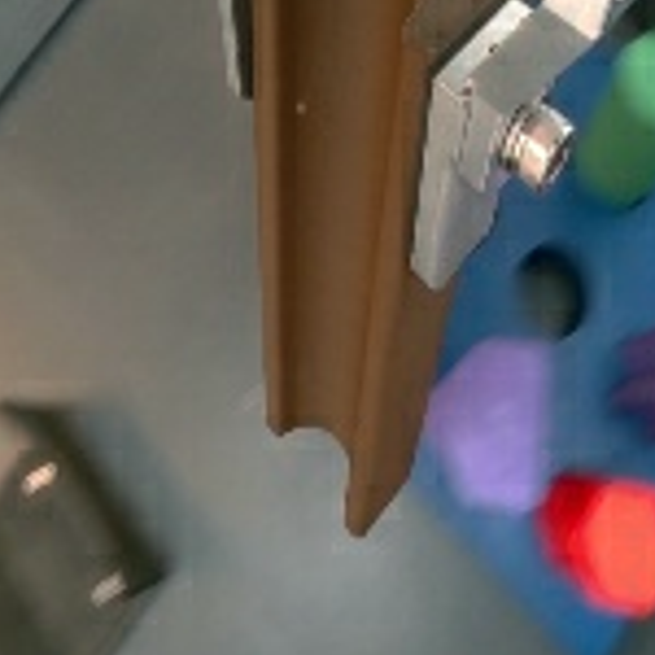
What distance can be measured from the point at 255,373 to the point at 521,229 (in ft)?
0.617

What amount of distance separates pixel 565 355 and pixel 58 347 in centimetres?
34.2

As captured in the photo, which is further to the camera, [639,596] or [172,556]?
[172,556]

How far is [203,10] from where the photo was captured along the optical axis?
495 millimetres

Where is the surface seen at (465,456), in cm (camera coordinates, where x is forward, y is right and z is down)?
(29.5, 5.9, 4.1)

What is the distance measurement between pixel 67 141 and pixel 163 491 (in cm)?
20.7

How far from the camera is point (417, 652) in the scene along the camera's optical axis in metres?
0.435

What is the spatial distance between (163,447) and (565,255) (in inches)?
10.92

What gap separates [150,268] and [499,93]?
406mm

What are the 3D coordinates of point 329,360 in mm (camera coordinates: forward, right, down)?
(210, 1, 7)

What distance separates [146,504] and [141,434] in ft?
0.117

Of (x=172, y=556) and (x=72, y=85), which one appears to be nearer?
(x=172, y=556)

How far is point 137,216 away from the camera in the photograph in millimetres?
487

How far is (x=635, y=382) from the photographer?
13.95 inches

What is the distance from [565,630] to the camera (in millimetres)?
379

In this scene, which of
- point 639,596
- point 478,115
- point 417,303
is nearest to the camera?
point 478,115

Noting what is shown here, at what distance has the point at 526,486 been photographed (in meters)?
0.291

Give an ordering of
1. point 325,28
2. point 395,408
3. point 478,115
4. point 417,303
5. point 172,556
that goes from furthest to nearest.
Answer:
point 172,556, point 395,408, point 417,303, point 325,28, point 478,115

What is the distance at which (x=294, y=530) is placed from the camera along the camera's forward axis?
0.452m

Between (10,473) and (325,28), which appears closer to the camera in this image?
(325,28)

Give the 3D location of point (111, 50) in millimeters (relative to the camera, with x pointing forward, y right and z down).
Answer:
(503, -163, -157)

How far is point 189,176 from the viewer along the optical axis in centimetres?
48.5

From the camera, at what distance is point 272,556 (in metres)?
0.452
